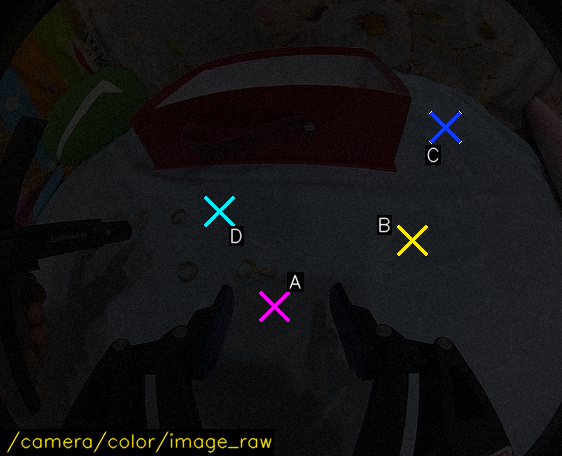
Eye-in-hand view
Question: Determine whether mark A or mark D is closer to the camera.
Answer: mark A

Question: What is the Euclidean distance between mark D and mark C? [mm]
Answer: roughly 406mm

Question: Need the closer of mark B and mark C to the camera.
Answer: mark B

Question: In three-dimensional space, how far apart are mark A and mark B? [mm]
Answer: roughly 123mm

